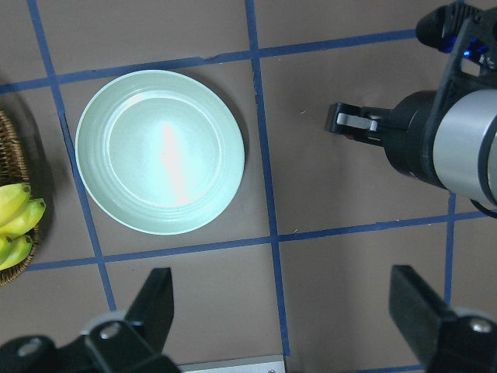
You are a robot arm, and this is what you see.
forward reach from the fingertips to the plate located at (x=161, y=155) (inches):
11.6
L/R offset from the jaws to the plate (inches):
left by 5.2
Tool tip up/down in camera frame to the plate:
up
